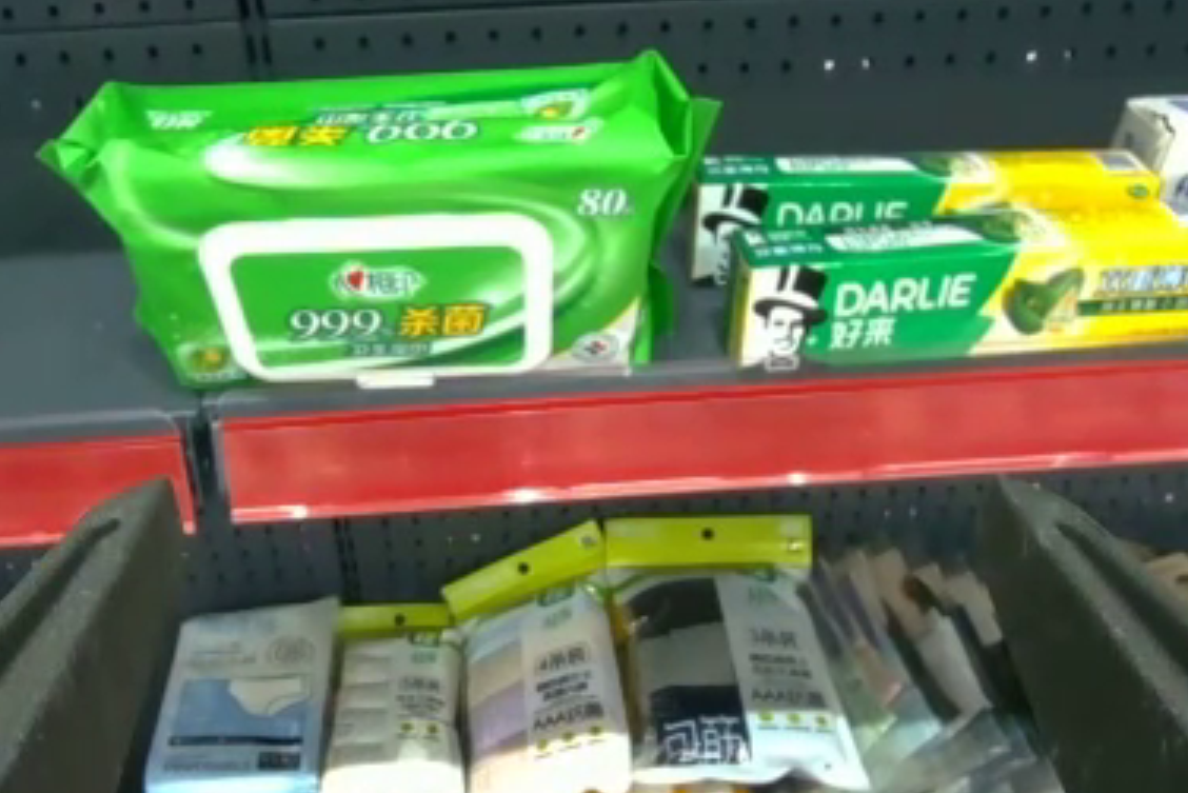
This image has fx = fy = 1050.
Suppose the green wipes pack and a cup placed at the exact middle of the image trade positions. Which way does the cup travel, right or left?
left
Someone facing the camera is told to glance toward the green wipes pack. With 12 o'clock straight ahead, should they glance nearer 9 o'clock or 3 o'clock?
3 o'clock
